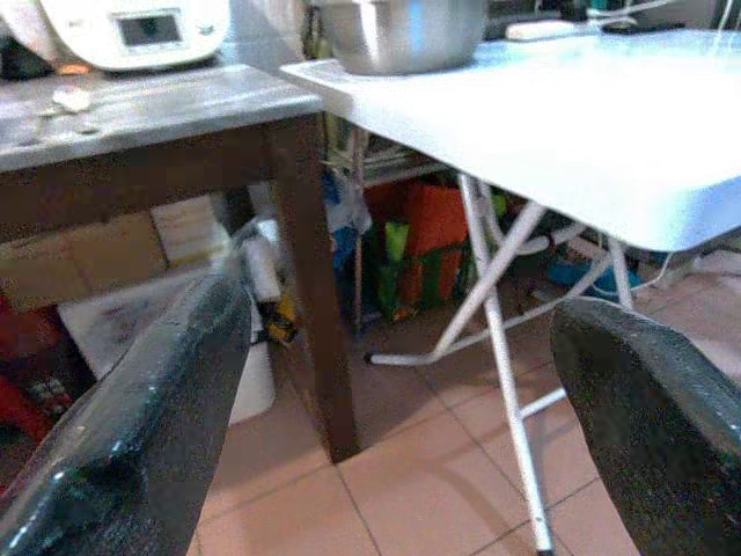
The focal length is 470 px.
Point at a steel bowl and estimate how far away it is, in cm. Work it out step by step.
Pixel: (382, 37)
Opposite edges: (329, 37), (482, 37)
Apparent size = 482 - 329 = 153 px
Real size ≈ 21.8 cm
Depth = focal length * real size / apparent size = 470 * 21.8 / 153 = 67.0 cm
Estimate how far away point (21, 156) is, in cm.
46.0
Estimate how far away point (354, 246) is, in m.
0.960
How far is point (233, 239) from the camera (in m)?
1.138
